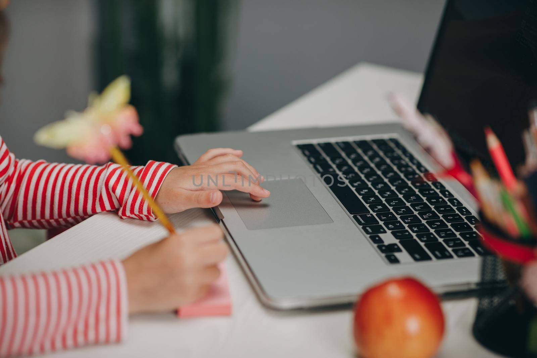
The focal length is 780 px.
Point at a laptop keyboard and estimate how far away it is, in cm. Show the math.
Location: (396, 199)
Opposite edges: (298, 144), (482, 255)
Apparent span = sqrt((482 - 298)**2 + (255 - 144)**2) = 215 px
Actual span ~ 25.7 cm
Distance = focal length * actual span / apparent span = 780 * 25.7 / 215 = 93.2 cm
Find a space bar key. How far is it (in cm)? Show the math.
Location: (345, 195)
Opposite edges: (324, 175), (366, 213)
Apparent span = sqrt((366 - 324)**2 + (213 - 175)**2) = 57 px
Actual span ~ 6.8 cm
Distance = focal length * actual span / apparent span = 780 * 6.8 / 57 = 93.1 cm
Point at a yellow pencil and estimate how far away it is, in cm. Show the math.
Location: (142, 189)
Opposite edges: (112, 147), (173, 232)
Apparent span = sqrt((173 - 112)**2 + (232 - 147)**2) = 105 px
Actual span ~ 9.9 cm
Distance = focal length * actual span / apparent span = 780 * 9.9 / 105 = 73.5 cm
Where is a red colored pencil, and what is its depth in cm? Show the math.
Location: (500, 160)
Opposite edges: (486, 127), (513, 190)
Apparent span = sqrt((513 - 486)**2 + (190 - 127)**2) = 69 px
Actual span ~ 5.9 cm
Distance = focal length * actual span / apparent span = 780 * 5.9 / 69 = 66.7 cm
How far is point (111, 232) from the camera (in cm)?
88.0
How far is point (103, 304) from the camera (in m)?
0.736
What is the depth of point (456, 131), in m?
1.091
